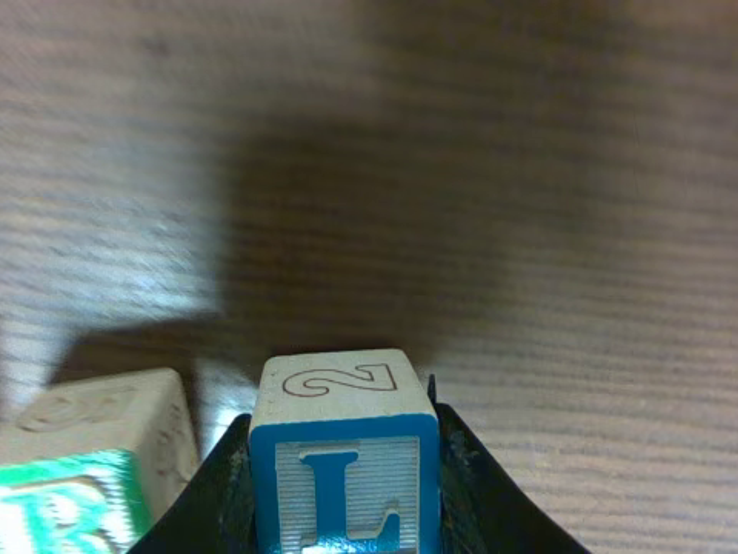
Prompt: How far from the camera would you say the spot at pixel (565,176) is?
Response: About 10.7 centimetres.

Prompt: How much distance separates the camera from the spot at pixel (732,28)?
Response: 10.5 centimetres, roughly.

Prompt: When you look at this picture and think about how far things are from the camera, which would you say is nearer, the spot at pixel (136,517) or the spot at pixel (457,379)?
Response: That's the spot at pixel (136,517).

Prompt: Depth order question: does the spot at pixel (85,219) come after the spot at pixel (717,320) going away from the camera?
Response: no

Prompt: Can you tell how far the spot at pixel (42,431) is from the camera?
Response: Close to 8.2 centimetres.

